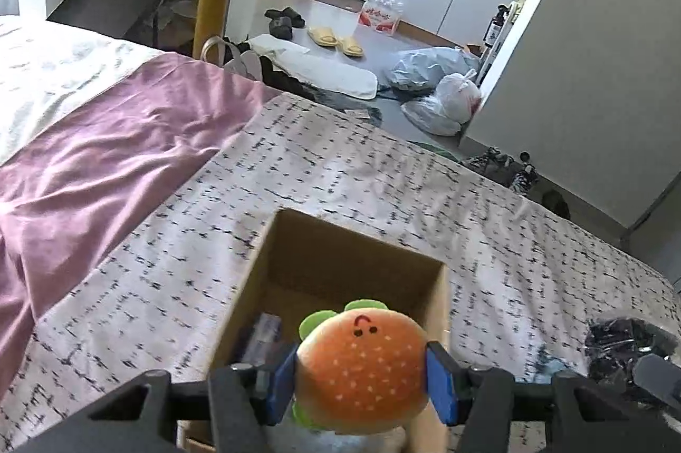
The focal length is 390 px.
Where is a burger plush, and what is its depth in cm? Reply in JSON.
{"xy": [362, 370], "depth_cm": 12.1}
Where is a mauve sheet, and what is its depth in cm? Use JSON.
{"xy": [77, 179], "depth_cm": 37.8}
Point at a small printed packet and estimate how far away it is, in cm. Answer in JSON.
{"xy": [261, 332], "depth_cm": 27.5}
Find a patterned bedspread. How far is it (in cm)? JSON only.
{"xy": [500, 242], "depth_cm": 52.8}
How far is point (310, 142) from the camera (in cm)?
53.7
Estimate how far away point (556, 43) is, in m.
1.12
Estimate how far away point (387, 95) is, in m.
1.62
